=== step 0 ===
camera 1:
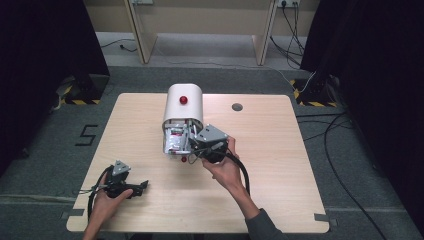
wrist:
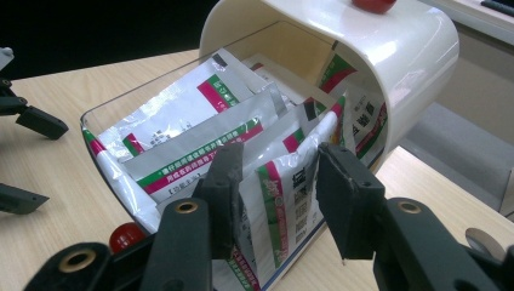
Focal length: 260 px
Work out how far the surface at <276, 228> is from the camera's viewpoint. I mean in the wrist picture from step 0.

The camera is 10.9 centimetres from the surface at <276, 228>.

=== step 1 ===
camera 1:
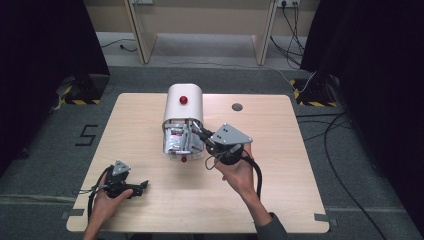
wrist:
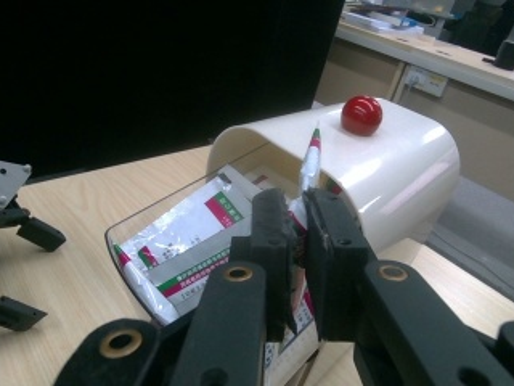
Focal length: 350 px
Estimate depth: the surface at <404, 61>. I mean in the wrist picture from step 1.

The surface at <404, 61> sits about 145.9 centimetres away.

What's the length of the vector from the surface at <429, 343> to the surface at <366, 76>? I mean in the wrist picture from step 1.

Best guess: 172.5 centimetres.

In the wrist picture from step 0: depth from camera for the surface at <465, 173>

Its depth is about 149.0 centimetres.

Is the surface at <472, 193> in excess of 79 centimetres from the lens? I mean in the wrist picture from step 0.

Yes

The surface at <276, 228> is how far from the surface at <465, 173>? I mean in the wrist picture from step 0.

Straight line: 182.5 centimetres.

